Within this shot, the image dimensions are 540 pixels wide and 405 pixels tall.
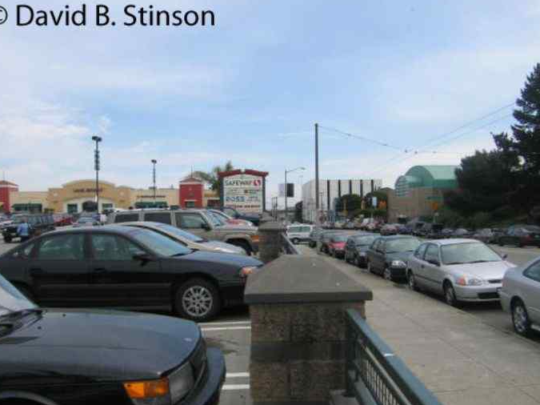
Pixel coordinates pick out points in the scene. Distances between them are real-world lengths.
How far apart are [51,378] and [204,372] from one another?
115cm

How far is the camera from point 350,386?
10.4ft

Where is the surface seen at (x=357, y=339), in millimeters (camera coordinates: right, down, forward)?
(498, 785, 3050)

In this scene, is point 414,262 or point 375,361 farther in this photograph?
point 414,262

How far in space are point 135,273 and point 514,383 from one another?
17.2 ft

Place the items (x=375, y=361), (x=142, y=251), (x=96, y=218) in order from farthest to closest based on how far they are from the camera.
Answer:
(x=96, y=218), (x=142, y=251), (x=375, y=361)

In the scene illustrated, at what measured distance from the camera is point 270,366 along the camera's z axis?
130 inches

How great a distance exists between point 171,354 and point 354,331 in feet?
4.06

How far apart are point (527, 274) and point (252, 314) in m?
5.92

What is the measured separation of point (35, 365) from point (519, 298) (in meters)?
6.90

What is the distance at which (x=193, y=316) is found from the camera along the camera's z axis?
319 inches

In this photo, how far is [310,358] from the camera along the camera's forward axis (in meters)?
3.33

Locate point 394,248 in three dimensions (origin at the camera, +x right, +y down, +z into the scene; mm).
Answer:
(4022, 1485, 17215)

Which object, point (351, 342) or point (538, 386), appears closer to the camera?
point (351, 342)

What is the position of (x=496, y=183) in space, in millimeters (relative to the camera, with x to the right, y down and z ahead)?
(23417, -1935, 55277)

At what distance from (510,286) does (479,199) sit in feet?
184

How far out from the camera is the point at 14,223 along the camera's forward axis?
3325 centimetres

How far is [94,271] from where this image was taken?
8.04 meters

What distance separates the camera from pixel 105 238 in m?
8.24

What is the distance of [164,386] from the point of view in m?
3.23

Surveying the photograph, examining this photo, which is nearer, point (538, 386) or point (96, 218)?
point (538, 386)

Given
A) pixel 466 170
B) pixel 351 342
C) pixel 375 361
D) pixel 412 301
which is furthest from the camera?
pixel 466 170

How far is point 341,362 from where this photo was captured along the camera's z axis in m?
3.34
